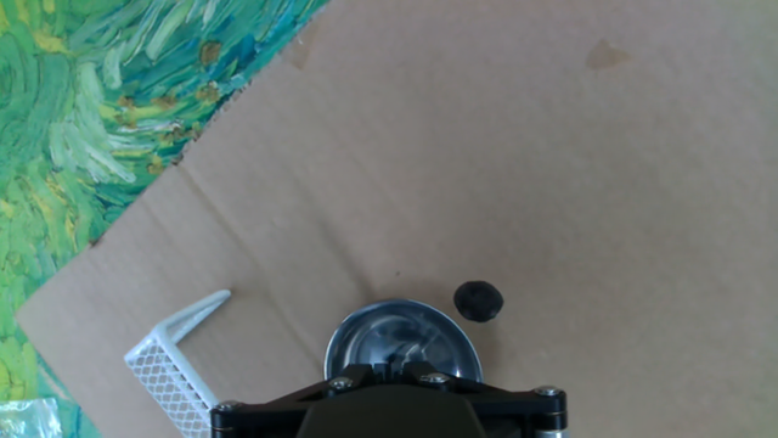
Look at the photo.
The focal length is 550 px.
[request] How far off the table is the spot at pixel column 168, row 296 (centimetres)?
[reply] About 0.0 cm.
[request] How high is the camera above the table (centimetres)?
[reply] About 26.0 cm.
